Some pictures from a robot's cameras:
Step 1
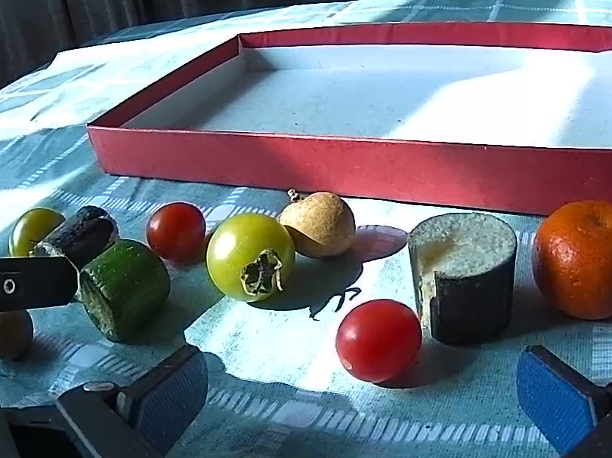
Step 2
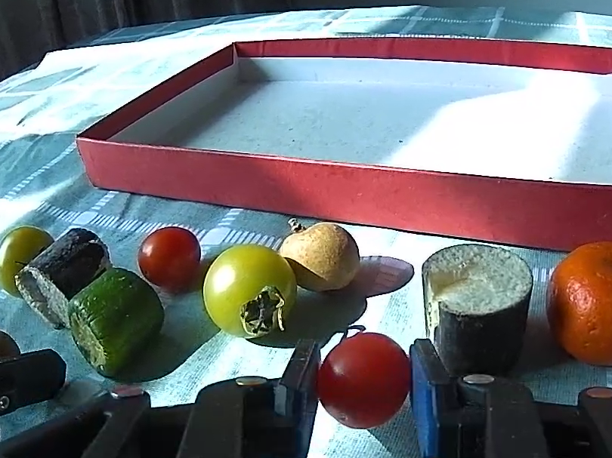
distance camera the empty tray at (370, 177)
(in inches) 9.3
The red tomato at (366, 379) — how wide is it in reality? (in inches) 0.8
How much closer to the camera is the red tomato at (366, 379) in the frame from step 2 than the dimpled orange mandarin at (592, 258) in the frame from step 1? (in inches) 1.9
